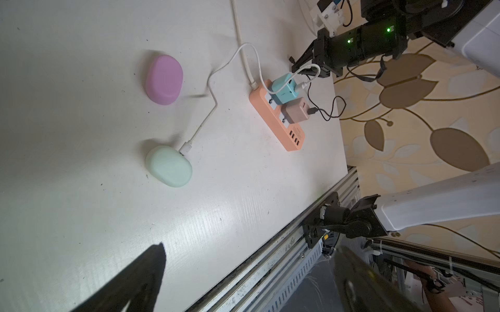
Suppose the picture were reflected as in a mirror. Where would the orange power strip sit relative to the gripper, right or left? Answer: left
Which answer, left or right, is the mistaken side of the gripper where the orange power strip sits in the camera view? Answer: left
